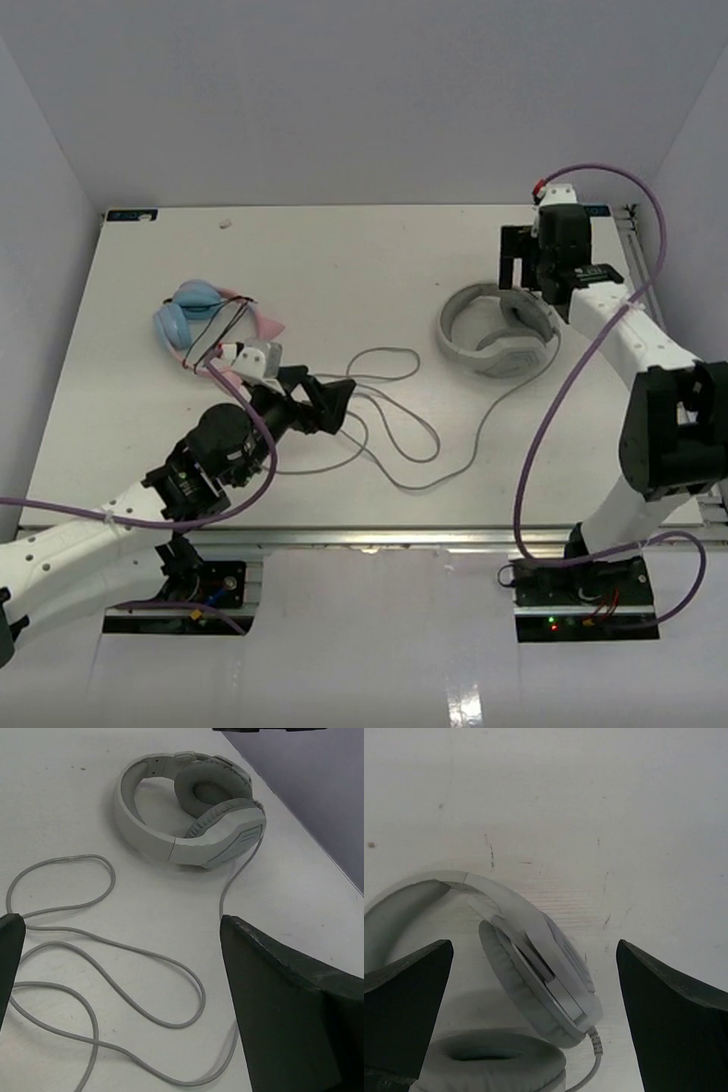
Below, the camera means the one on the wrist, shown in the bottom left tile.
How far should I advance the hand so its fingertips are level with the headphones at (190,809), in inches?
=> about 14.1 in
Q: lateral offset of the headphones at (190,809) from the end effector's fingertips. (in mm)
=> right by 91 mm
